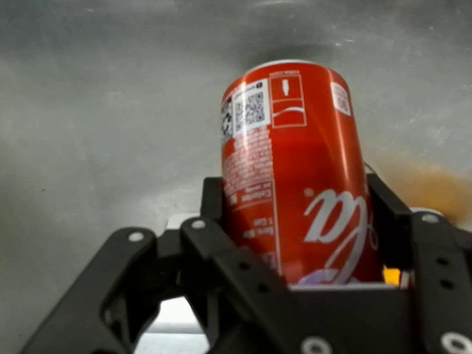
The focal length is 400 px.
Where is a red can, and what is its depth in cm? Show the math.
Pixel: (295, 143)
Edge pixels: (223, 189), (363, 164)
Apparent size = √((363 − 223)² + (189 − 164)²) = 142 px
Physical size ≈ 5.2 cm
Depth = focal length × physical size / apparent size = 400 × 5.2 / 142 = 14.6 cm
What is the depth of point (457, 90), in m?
0.19
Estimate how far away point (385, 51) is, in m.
0.18
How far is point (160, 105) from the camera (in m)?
0.21
